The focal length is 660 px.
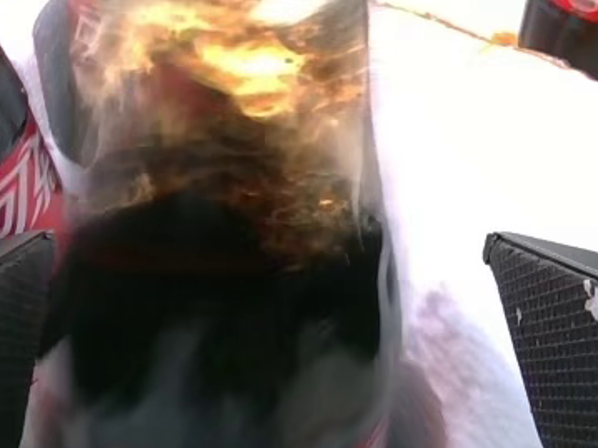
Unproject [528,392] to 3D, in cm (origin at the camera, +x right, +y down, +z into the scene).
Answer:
(3.2, 2.4, 9.8)

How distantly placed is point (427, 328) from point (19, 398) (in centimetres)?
6.9

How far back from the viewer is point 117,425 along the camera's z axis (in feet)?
0.283

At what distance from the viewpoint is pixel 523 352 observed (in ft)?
0.325

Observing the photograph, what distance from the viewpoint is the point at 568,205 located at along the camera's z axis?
147 millimetres

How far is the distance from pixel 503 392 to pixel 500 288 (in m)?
0.020

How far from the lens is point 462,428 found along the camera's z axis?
0.109 meters

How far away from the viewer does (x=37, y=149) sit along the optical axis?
0.136 meters

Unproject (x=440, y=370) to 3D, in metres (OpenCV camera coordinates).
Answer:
(0.023, 0.024, 0.114)

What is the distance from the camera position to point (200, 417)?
8.3cm

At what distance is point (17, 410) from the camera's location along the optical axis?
0.268 ft

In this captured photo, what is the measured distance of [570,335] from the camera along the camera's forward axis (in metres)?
0.086

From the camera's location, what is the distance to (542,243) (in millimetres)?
99

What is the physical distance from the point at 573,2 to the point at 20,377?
0.825 ft

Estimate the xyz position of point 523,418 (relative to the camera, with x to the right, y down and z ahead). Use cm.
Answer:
(3.5, 3.1, 11.1)
